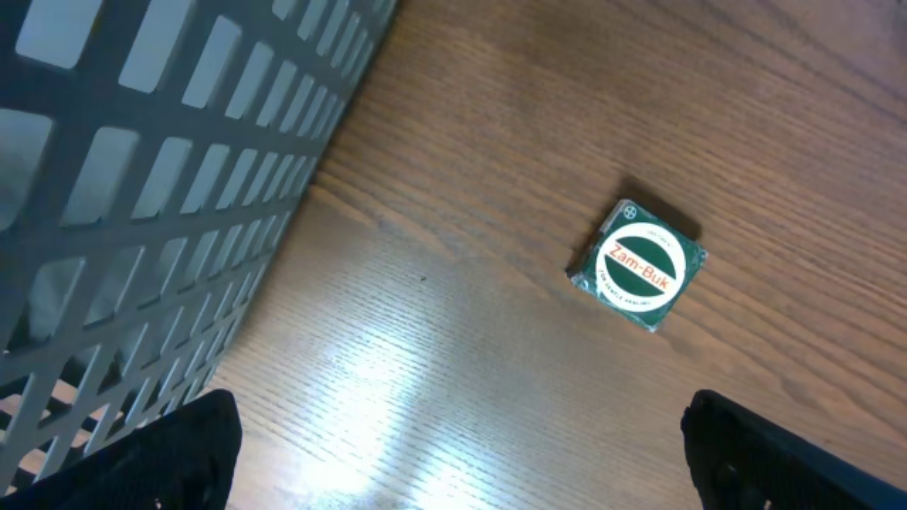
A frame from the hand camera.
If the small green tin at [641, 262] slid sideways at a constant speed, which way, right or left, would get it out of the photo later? Left.
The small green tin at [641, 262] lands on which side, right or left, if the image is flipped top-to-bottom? Right.
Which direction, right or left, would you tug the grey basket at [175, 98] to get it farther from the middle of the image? Left.
